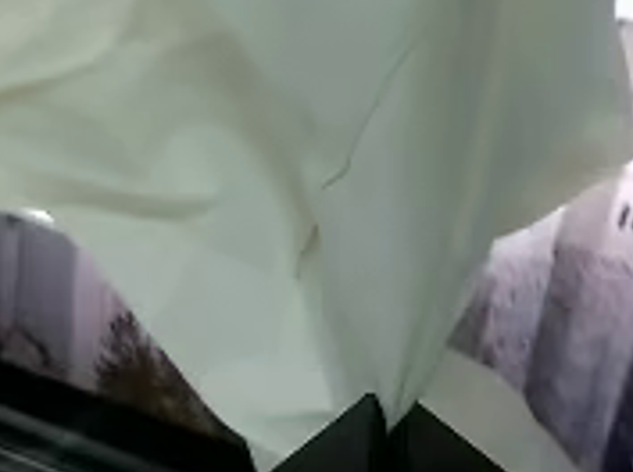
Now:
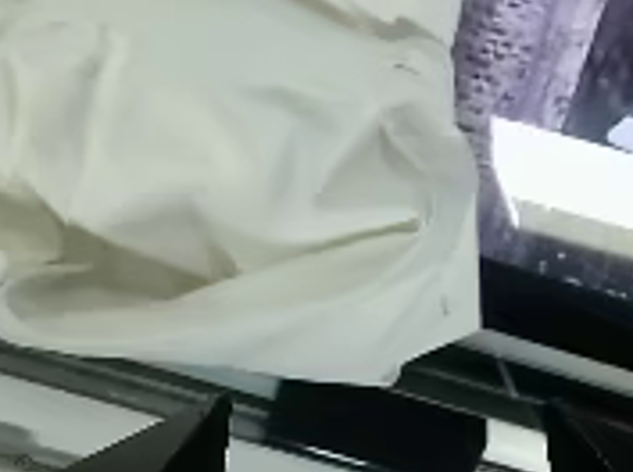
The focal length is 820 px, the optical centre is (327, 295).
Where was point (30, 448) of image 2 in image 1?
out of view
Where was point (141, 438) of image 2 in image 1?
on the gripper
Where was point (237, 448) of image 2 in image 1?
out of view
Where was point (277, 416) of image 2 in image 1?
out of view
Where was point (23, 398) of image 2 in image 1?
out of view
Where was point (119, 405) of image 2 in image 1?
out of view
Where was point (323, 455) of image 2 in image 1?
out of view
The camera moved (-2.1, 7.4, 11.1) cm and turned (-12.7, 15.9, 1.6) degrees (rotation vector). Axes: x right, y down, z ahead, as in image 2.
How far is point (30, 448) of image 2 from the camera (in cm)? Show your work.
Match in image 1: out of view, so can't triangulate
Estimated depth ≈ 39.8 cm
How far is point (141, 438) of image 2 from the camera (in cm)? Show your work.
Match in image 1: it moves with the camera, so can't triangulate
Estimated depth ≈ 14.5 cm
